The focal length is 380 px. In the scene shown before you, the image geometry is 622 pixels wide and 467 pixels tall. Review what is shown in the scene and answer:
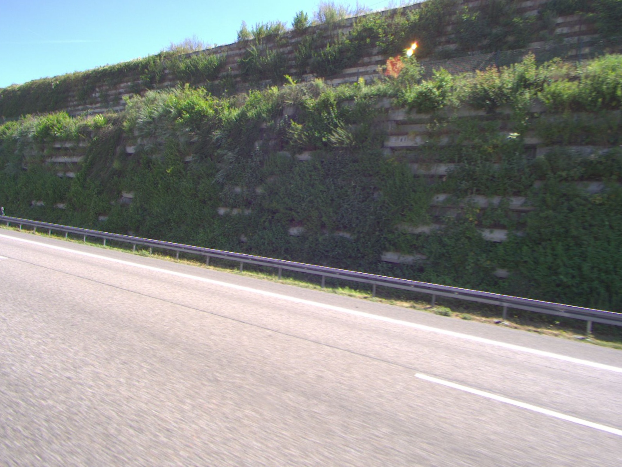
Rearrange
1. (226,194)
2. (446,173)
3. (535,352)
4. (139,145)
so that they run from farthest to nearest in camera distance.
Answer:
1. (139,145)
2. (226,194)
3. (446,173)
4. (535,352)

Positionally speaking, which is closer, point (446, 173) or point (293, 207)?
point (446, 173)

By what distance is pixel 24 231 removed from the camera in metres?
26.2

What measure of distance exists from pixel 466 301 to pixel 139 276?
10.7 metres

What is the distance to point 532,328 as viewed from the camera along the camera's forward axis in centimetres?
1124

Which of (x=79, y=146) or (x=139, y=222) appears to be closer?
(x=139, y=222)

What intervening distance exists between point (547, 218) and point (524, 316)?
3498 mm

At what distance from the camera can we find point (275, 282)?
1436 cm

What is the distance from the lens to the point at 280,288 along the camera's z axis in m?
12.6

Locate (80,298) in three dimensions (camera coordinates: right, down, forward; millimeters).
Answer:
(-4306, 1160, 6951)

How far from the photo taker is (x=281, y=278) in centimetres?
1585

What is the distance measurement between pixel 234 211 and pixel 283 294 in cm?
1035

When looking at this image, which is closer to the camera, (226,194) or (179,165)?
(226,194)

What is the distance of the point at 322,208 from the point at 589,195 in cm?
980

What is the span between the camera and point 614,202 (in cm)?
1274

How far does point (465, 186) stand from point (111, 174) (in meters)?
23.1

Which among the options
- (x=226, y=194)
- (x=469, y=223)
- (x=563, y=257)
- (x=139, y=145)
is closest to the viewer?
(x=563, y=257)

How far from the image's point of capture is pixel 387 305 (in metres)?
12.1

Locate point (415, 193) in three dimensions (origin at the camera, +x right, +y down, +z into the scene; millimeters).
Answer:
(4373, -1607, 16308)

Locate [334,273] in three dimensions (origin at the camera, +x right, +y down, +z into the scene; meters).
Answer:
(0.86, 1.38, 13.85)

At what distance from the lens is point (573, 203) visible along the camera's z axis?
522 inches

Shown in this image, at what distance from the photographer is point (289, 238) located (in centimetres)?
1839

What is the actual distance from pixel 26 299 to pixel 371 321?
22.3 feet
